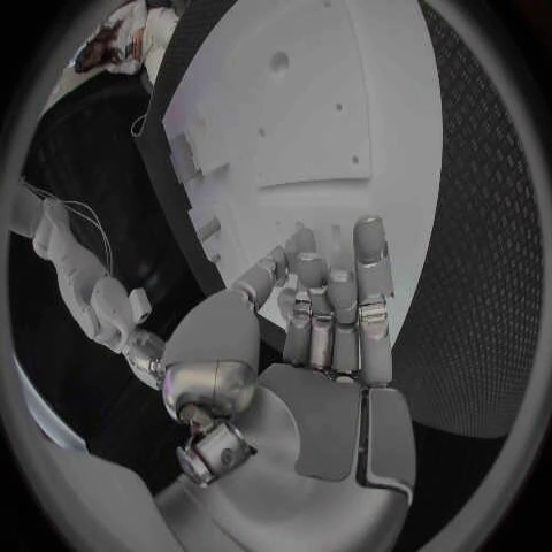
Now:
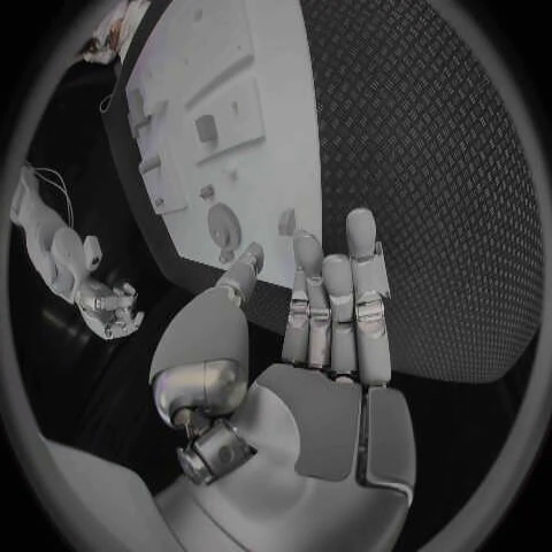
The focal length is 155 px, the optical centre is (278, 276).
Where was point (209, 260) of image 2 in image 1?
[268, 316]
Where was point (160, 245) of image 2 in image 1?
[206, 277]
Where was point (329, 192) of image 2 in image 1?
[408, 322]
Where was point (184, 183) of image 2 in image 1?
[249, 254]
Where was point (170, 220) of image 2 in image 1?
[224, 270]
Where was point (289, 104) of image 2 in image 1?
[398, 248]
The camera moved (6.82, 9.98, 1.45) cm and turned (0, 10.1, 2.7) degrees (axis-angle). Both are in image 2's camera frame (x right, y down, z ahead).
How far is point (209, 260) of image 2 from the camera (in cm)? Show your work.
Same point in image 1: (268, 316)
Lens distortion: too large to triangulate
Depth by eye: about 31.0 cm
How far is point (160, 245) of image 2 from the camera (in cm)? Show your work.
Same point in image 1: (206, 277)
Lens distortion: too large to triangulate
Depth by eye: about 43.0 cm
